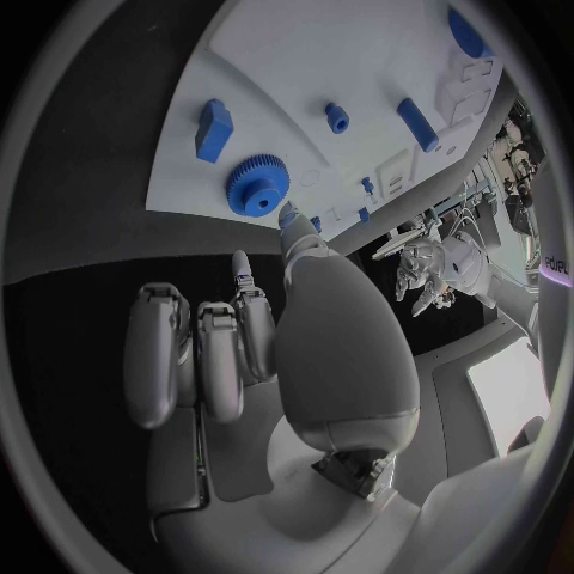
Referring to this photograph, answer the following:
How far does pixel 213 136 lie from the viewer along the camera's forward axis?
63 mm

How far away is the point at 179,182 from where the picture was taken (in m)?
0.103

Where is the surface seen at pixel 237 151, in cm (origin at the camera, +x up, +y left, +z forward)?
(8.2, 3.4, 10.3)

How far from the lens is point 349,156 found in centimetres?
13.6

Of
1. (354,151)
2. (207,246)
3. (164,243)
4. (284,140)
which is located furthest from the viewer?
(207,246)

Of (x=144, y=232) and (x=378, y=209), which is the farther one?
(x=378, y=209)

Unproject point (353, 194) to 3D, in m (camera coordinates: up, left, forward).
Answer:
(0.118, -0.113, 0.228)

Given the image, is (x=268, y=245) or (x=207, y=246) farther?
(x=268, y=245)

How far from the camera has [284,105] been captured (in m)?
0.073

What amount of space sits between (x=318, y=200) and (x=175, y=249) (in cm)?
20.2

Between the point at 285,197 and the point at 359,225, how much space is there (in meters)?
0.305

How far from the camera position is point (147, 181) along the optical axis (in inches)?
3.54

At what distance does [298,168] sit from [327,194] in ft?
0.251

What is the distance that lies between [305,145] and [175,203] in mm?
122

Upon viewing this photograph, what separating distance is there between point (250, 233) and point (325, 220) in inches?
5.70

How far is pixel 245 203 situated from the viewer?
130mm

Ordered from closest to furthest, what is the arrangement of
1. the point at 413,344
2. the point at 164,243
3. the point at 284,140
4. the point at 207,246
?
the point at 284,140, the point at 164,243, the point at 207,246, the point at 413,344

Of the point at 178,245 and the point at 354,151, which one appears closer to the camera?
the point at 354,151

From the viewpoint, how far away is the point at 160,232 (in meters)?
0.143

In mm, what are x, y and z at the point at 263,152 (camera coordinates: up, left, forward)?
(87, 15, 113)

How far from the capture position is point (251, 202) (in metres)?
0.130

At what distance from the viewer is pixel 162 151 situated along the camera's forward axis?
0.245ft

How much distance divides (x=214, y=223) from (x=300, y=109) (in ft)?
0.439
